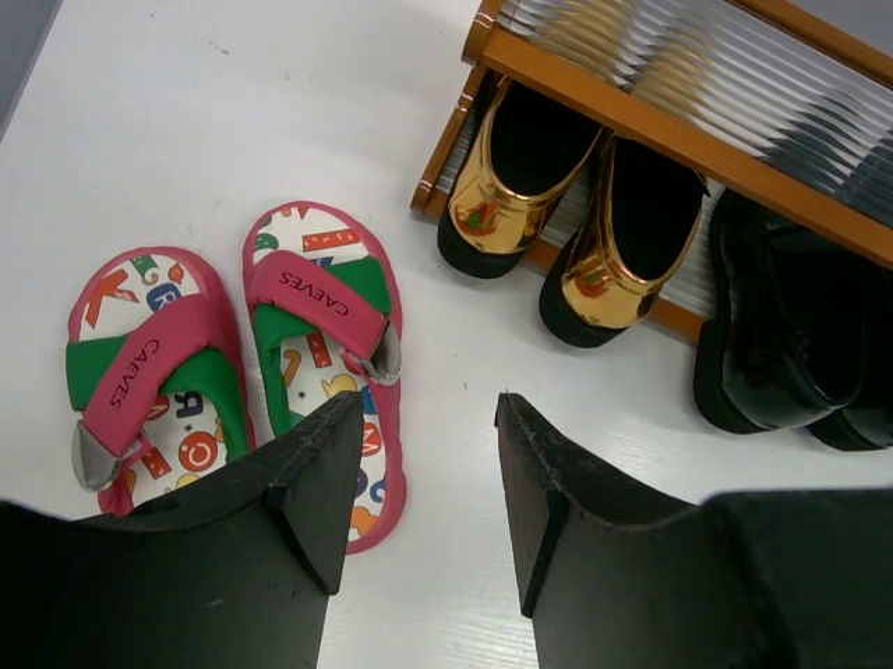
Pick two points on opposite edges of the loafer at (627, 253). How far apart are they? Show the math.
True span ≈ 7.2 cm
Edge pixels: (577, 232), (673, 272)
Span in the image = √((673 − 577)² + (272 − 232)²) = 104 px
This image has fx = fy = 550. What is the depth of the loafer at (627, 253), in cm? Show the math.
Distance from the camera = focal length × true span / span in the image = 550 × 7.2 / 104 = 38.1 cm
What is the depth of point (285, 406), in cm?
36.1
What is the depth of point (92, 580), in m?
0.04
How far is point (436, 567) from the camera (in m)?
0.41
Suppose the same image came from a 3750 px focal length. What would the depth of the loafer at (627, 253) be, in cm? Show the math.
Distance from the camera = focal length × true span / span in the image = 3750 × 7.2 / 104 = 259.6 cm
